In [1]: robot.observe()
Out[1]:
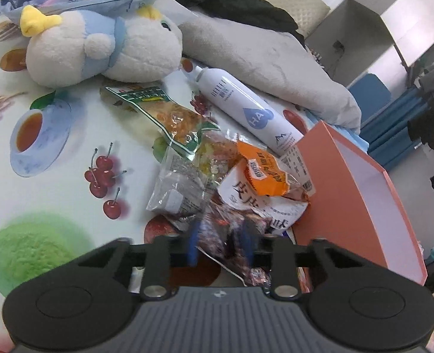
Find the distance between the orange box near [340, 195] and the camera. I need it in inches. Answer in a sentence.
The camera is separated from the orange box near [340, 195] by 9.8 inches.
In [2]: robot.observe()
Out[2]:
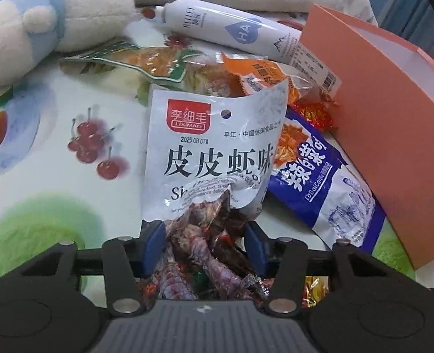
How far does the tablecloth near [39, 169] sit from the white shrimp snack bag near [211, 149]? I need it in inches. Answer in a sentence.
The white shrimp snack bag near [211, 149] and the tablecloth near [39, 169] are 5.4 inches apart.
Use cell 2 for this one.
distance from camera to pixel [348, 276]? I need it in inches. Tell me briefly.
In camera coordinates, pixel [348, 276] has a depth of 2.9 inches.
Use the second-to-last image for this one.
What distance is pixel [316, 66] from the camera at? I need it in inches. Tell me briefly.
The depth of pixel [316, 66] is 28.5 inches.
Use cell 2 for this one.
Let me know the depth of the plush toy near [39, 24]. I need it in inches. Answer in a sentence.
The plush toy near [39, 24] is at a depth of 7.1 inches.
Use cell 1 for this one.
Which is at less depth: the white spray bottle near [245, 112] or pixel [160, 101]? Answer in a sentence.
Looking at the white spray bottle near [245, 112] and pixel [160, 101], what sits nearer the lens is pixel [160, 101].
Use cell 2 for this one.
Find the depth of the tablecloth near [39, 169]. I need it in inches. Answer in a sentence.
The range from the camera to the tablecloth near [39, 169] is 6.9 inches.
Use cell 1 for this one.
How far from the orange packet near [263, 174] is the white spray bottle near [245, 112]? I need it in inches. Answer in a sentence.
distance from the white spray bottle near [245, 112] to the orange packet near [263, 174] is roughly 5.3 inches
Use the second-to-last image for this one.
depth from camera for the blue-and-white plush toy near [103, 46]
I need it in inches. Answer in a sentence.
Along the camera's viewing axis, the blue-and-white plush toy near [103, 46] is 7.2 inches out.
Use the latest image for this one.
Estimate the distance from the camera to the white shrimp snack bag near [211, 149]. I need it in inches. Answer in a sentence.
Judging by eye, the white shrimp snack bag near [211, 149] is 6.7 inches from the camera.
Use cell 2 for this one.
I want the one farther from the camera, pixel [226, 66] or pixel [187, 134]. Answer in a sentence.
Between pixel [187, 134] and pixel [226, 66], the one that lies farther from the camera is pixel [226, 66].
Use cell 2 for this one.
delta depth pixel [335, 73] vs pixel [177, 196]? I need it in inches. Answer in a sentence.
The difference in camera distance, pixel [335, 73] minus pixel [177, 196], is 3.6 inches.
